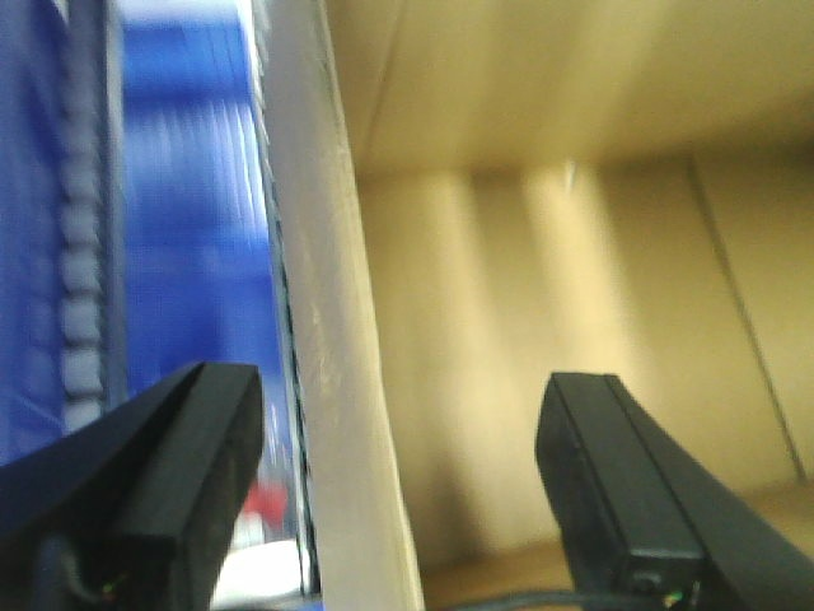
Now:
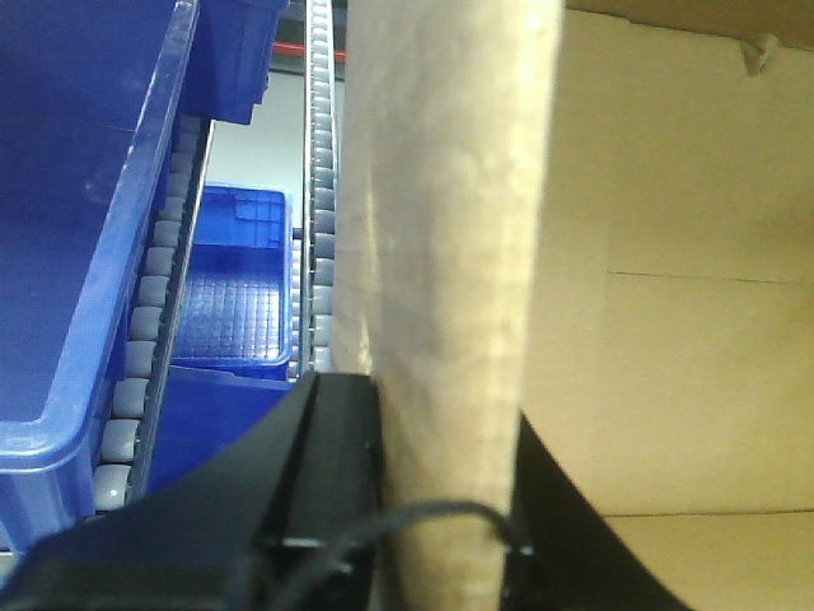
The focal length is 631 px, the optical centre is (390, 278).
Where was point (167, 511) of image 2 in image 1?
on the gripper
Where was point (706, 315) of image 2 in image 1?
out of view
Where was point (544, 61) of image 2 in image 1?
moved
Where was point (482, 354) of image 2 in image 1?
moved
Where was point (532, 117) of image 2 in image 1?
moved
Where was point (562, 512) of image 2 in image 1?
on the gripper
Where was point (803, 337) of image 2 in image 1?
out of view
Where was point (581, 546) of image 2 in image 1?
on the gripper
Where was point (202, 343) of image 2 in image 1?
[180, 211]
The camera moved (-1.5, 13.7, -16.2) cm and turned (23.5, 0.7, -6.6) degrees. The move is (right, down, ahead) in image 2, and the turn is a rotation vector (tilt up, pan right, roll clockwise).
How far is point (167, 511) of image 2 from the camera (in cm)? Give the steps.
Match in image 1: it moves with the camera, so can't triangulate
Estimated depth ≈ 6.8 cm
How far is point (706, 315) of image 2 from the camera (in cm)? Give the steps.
Match in image 1: out of view, so can't triangulate
Estimated depth ≈ 34.5 cm
